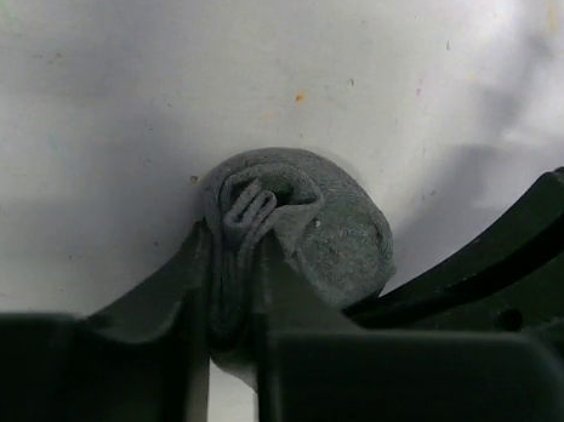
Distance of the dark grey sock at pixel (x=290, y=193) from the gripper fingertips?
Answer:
approx 0.8 inches
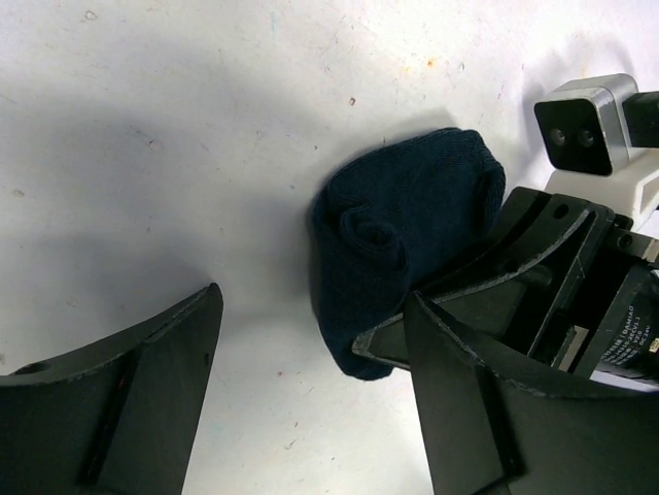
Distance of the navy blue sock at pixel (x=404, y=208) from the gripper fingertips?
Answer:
approx 2.5 inches
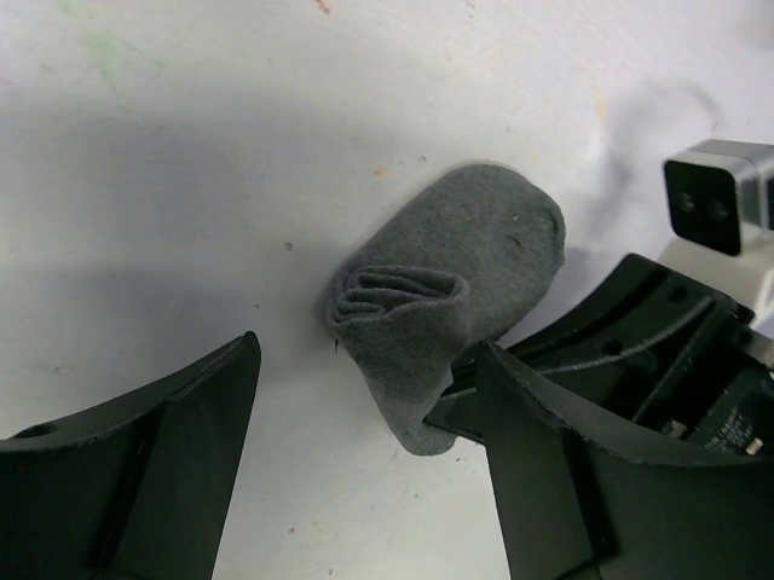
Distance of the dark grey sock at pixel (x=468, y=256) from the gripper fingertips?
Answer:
approx 2.9 inches
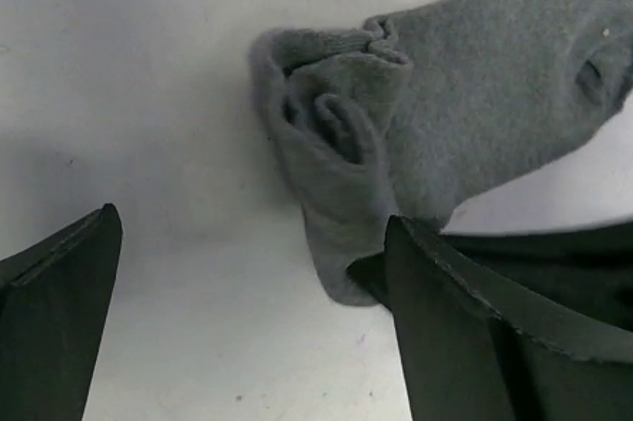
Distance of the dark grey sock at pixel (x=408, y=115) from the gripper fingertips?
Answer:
approx 2.9 inches
